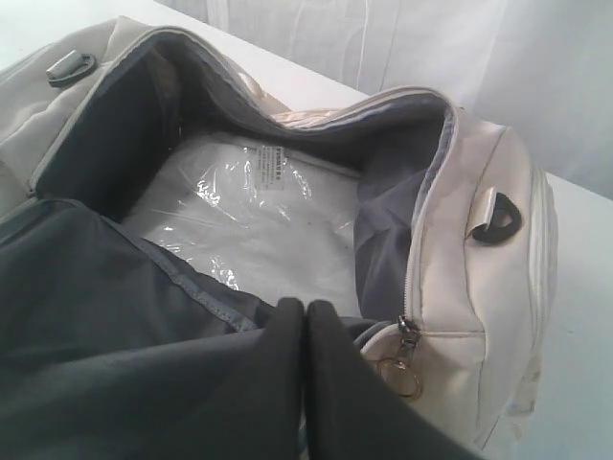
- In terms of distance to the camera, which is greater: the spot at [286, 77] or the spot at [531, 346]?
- The spot at [286, 77]
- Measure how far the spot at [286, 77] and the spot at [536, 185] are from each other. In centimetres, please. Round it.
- 54 cm
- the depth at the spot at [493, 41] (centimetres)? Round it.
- 71 cm
